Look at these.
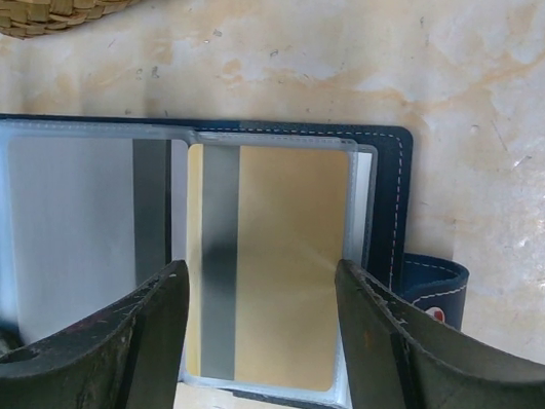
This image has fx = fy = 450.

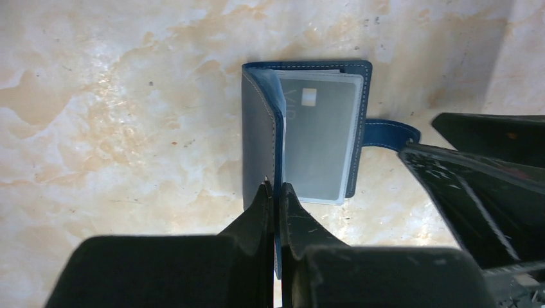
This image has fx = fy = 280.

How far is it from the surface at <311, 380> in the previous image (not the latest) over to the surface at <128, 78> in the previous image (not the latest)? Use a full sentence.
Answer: A string stretched from the surface at <311, 380> in the previous image (not the latest) to the surface at <128, 78> in the previous image (not the latest) would measure 0.132 m.
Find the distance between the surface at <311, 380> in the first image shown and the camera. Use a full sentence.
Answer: Relative to the camera, the surface at <311, 380> in the first image shown sits at a depth of 0.157 m.
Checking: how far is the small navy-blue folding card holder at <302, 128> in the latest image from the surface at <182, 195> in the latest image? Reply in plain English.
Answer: Straight-line distance, the small navy-blue folding card holder at <302, 128> in the latest image to the surface at <182, 195> in the latest image: 0.103 m.
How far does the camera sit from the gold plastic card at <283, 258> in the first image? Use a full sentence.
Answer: Relative to the camera, the gold plastic card at <283, 258> in the first image sits at a depth of 0.151 m.
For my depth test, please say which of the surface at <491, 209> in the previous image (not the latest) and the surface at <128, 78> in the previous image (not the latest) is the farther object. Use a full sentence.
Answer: Of the surface at <491, 209> in the previous image (not the latest) and the surface at <128, 78> in the previous image (not the latest), the camera is farther from the surface at <128, 78> in the previous image (not the latest).
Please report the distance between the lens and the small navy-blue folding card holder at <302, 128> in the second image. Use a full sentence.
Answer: The distance from the camera to the small navy-blue folding card holder at <302, 128> in the second image is 0.182 m.
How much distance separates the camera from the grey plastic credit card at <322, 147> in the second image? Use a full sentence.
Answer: Looking through the camera, the grey plastic credit card at <322, 147> in the second image is about 0.188 m away.
